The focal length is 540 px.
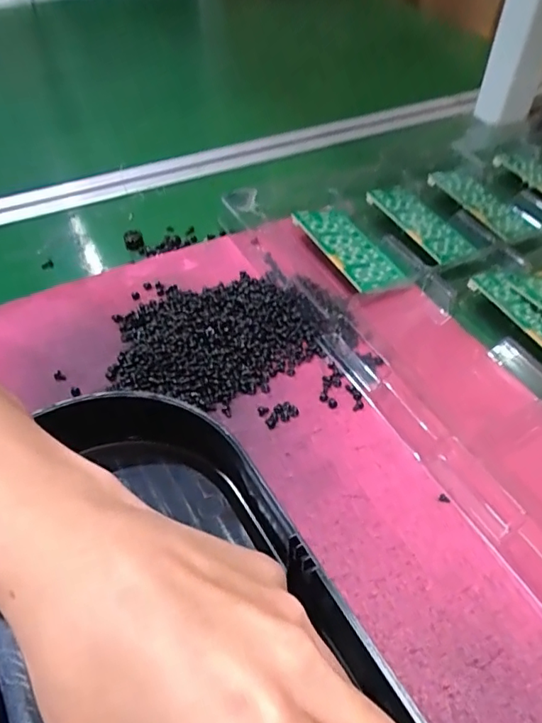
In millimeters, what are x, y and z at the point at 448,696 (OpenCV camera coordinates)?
(71, 134, 218)

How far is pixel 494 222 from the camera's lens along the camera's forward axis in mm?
418

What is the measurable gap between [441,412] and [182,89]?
634 mm

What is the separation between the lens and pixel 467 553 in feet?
0.837

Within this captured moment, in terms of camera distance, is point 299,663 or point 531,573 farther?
point 531,573

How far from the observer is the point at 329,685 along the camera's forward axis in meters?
0.159

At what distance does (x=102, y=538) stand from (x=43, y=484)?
0.031m

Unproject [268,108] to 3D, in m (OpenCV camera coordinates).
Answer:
(-0.005, -0.480, 1.032)

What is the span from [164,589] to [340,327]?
0.217 meters

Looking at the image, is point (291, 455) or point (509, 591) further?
point (291, 455)

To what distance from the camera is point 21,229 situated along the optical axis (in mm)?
436

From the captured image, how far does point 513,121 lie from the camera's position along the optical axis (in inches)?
21.58

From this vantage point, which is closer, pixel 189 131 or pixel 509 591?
pixel 509 591

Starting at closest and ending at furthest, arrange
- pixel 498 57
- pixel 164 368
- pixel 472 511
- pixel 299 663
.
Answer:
pixel 299 663 → pixel 472 511 → pixel 164 368 → pixel 498 57

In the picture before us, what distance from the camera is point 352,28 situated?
3.794 feet

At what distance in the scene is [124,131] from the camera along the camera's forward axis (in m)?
0.674

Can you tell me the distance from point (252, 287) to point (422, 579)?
204 mm

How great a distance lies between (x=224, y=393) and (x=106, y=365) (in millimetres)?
77

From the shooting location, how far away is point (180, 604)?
6.28 inches

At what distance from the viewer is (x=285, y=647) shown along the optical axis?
6.25 inches

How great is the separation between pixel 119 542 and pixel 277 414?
14.7cm

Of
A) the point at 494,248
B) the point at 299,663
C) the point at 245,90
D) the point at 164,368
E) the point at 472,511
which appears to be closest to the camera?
the point at 299,663

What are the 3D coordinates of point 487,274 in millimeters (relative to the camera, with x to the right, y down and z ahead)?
(148, -59, 372)
